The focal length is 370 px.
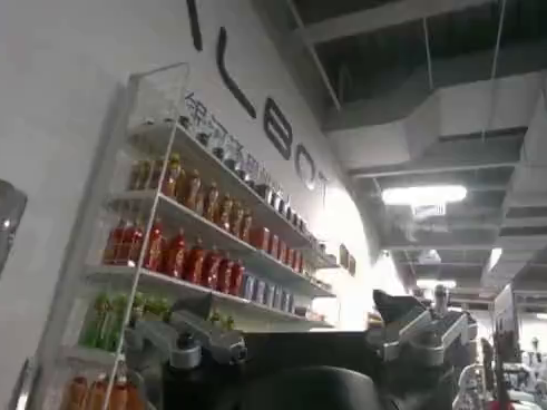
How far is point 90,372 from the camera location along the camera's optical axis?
4.758 ft

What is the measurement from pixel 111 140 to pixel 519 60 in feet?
14.476

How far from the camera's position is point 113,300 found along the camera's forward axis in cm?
149.0

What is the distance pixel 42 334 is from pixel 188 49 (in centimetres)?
177.6

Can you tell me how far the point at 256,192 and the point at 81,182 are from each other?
110.0cm

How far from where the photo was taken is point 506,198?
5.710 m

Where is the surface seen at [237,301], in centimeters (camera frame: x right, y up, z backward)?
(-20.0, -53.8, -205.5)

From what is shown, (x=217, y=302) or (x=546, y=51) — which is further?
(x=546, y=51)

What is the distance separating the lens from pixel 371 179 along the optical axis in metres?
6.479

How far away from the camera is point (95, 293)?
1.531 meters

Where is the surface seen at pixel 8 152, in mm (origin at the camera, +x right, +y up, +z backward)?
(-942, 187, -1313)

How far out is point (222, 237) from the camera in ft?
6.394

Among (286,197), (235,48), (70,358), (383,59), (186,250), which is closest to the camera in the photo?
(70,358)

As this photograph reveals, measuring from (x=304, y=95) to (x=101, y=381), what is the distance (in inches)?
144.64

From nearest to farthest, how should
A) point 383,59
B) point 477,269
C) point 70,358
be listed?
point 70,358, point 383,59, point 477,269

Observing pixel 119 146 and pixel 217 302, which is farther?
pixel 217 302

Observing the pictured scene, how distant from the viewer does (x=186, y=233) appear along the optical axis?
6.225ft

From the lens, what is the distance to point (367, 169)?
5759 mm

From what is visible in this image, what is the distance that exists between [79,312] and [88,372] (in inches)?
9.41

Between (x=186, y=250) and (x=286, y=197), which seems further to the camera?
(x=286, y=197)

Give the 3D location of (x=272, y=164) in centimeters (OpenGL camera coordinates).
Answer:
(-1.1, 37.3, -342.4)

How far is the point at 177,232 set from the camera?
1821mm

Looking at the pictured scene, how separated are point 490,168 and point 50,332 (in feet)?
20.616
